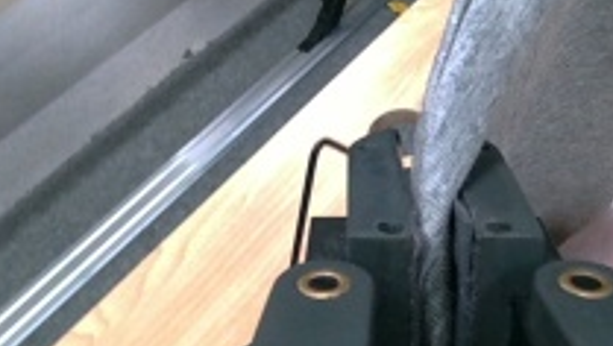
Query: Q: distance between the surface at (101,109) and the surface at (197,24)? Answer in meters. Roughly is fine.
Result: 0.33
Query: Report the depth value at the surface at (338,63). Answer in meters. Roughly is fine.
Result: 1.43
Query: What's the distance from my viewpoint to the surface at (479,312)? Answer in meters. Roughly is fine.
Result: 0.08
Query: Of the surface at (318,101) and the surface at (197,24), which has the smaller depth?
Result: surface at (318,101)
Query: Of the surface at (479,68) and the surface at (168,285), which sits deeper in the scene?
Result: surface at (168,285)
